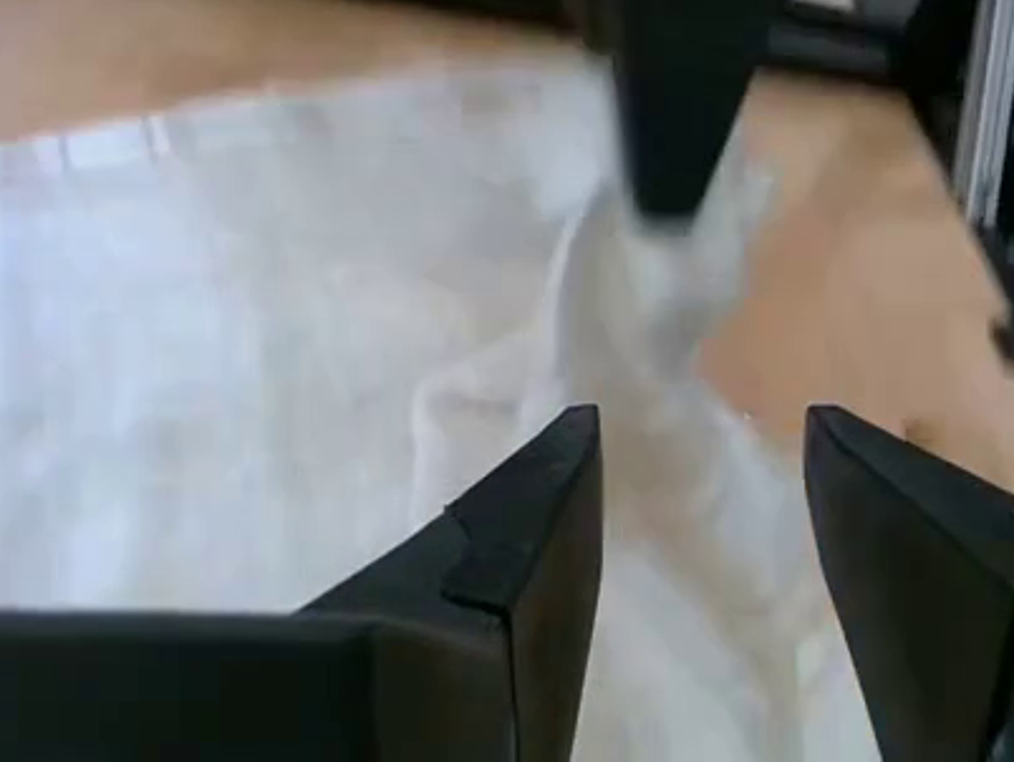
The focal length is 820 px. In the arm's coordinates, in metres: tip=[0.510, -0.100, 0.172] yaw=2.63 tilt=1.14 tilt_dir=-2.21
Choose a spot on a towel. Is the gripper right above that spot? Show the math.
Towel: at (195, 331)
Going straight down, the gripper lands: below the image
Offset right in the image ≈ -0.126 m
Offset up in the image ≈ 0.132 m
Image right, in the arm's axes = (cos(yaw), sin(yaw)) = (cos(2.63), sin(2.63)) = (-0.872, 0.490)
Image up, in the arm's axes = (-sin(yaw), cos(yaw)) = (-0.490, -0.872)
Move = offset right × image right + offset up × image up = -0.126 × (-0.872, 0.490) + 0.132 × (-0.490, -0.872) = (0.045, -0.177) m
Target = tip + move = (0.510, -0.100) + (0.045, -0.177) = (0.555, -0.277) m
Length of the move = √(0.045² + (-0.177)²) = 0.183 m
Lined up (within 0.02 m)? 0.183 ≥ 0.02, so no
